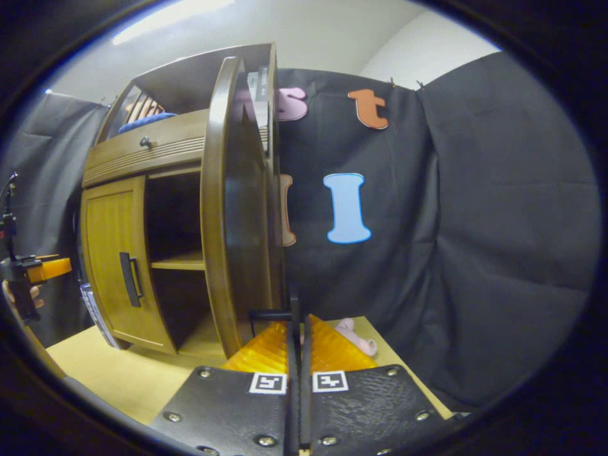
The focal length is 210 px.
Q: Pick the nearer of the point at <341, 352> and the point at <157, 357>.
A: The point at <341, 352>.
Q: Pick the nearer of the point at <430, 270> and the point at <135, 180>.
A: The point at <135, 180>.
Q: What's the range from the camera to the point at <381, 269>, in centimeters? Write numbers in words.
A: Seventy-seven centimetres.
